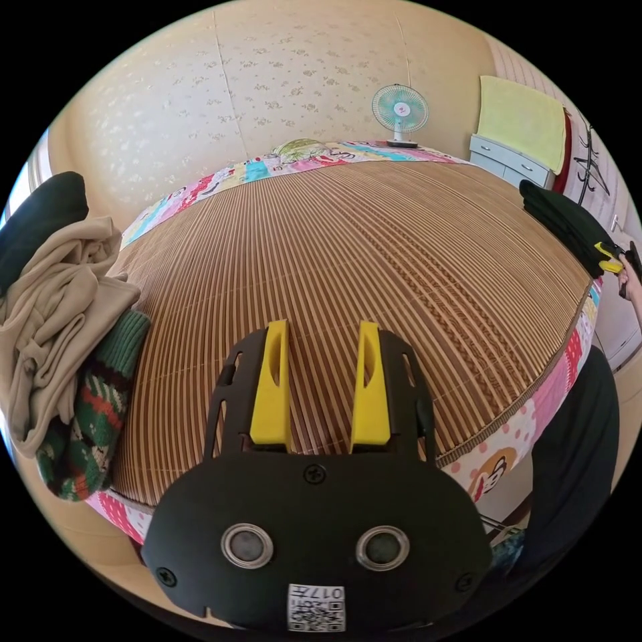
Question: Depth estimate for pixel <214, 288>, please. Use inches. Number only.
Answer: 8.9

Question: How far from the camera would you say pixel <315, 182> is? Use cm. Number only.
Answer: 46.0

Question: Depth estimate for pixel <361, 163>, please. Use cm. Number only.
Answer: 58.4

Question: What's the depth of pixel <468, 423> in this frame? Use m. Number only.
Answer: 0.110

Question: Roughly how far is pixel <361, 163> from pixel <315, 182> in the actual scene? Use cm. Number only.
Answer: 32.3

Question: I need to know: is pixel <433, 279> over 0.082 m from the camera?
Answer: yes

